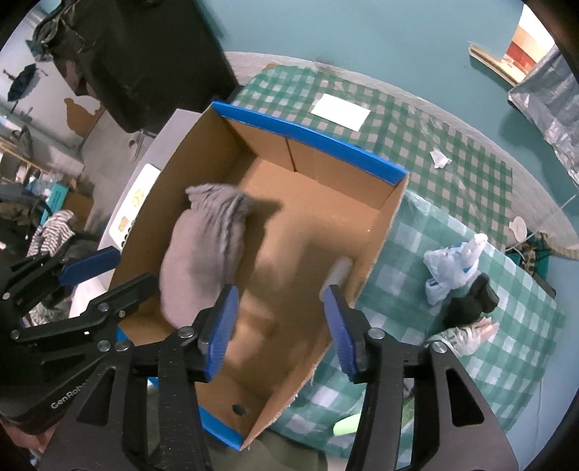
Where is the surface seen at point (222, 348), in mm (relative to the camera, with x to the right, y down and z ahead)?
(-24, 47, 82)

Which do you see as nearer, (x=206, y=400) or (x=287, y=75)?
(x=206, y=400)

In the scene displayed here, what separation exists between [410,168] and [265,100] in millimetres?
583

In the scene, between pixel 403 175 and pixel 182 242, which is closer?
pixel 403 175

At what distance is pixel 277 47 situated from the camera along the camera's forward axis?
68.7cm

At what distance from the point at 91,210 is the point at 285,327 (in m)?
1.957

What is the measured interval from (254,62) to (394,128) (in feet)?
2.353

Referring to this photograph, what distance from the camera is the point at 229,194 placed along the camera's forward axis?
0.239m

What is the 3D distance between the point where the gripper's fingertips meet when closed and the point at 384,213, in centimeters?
14.4

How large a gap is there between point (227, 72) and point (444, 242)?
3.957 feet

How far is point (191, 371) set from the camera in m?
0.062

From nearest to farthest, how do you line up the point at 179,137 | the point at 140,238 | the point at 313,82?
the point at 140,238 < the point at 179,137 < the point at 313,82

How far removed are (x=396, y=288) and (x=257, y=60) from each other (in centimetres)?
107.0

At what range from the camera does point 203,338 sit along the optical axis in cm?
7.4

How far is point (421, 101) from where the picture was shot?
0.580 m

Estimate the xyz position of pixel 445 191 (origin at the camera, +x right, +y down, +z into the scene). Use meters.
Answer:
(0.528, -0.137, 0.560)

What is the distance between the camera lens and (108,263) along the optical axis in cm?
13.4

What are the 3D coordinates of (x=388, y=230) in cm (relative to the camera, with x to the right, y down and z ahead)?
(8.2, -0.3, 15.5)

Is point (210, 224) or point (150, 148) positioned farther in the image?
point (150, 148)

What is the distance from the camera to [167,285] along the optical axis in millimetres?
258

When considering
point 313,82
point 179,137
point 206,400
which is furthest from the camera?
point 313,82

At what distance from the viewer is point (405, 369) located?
6.2 centimetres

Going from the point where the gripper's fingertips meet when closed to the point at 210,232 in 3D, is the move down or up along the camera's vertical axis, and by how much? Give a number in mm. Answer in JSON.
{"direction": "up", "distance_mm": 39}

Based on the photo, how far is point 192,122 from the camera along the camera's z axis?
0.361 metres

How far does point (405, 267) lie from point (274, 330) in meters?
0.184

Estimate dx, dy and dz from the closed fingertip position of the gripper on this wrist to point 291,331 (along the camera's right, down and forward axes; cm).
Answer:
(1.3, 8.4, 12.9)

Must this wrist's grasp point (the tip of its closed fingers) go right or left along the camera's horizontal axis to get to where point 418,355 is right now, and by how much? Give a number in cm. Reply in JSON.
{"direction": "right", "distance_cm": 5.3}
